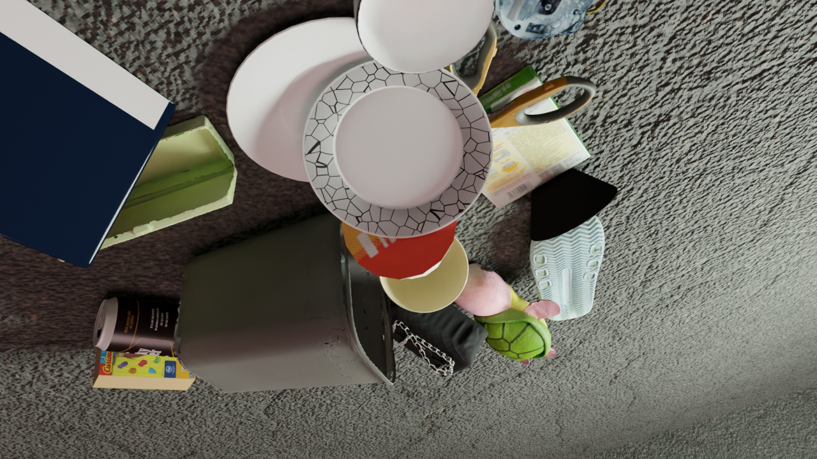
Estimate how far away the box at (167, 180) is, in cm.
58.5
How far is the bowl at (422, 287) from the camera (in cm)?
80.1
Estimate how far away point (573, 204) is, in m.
0.720
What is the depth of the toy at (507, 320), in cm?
93.9
